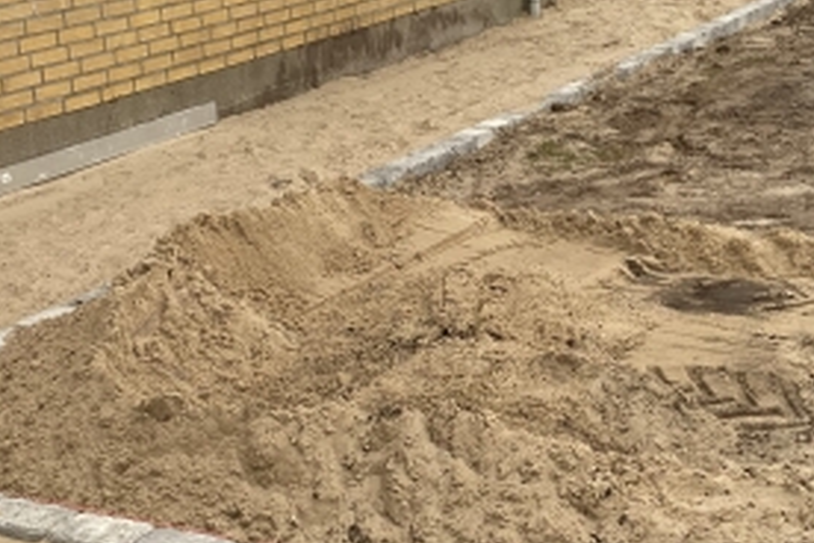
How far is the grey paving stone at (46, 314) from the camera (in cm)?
628.7
